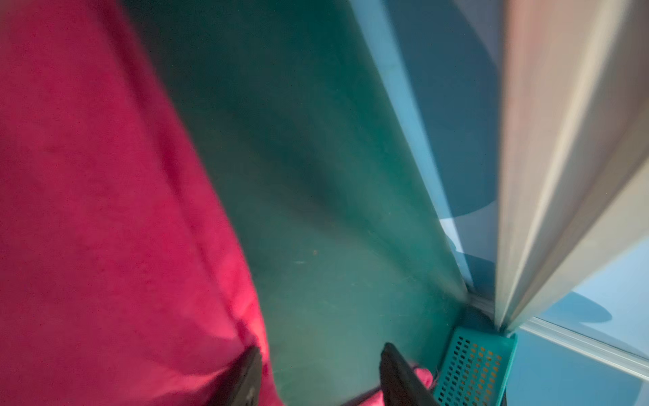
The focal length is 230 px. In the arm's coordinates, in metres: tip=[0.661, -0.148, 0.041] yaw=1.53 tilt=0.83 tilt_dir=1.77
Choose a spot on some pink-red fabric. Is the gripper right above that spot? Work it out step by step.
Pink-red fabric: at (131, 315)
Spot straight below the gripper: (286, 319)
Error right in the image ≈ -0.051 m
Error up in the image ≈ 0.034 m
Image right, in the arm's axes = (cos(yaw), sin(yaw)) = (cos(1.53), sin(1.53)) = (0.041, 0.999)
Image up, in the arm's axes = (-sin(yaw), cos(yaw)) = (-0.999, 0.041)
Move = error right × image right + error up × image up = -0.051 × (0.041, 0.999) + 0.034 × (-0.999, 0.041) = (-0.036, -0.050) m
Goal = tip + move = (0.661, -0.148) + (-0.036, -0.050) = (0.625, -0.198) m
Length of the move = √((-0.036)² + (-0.050)²) = 0.062 m
Lined up (within 0.02 m)? 0.062 ≥ 0.02, so no
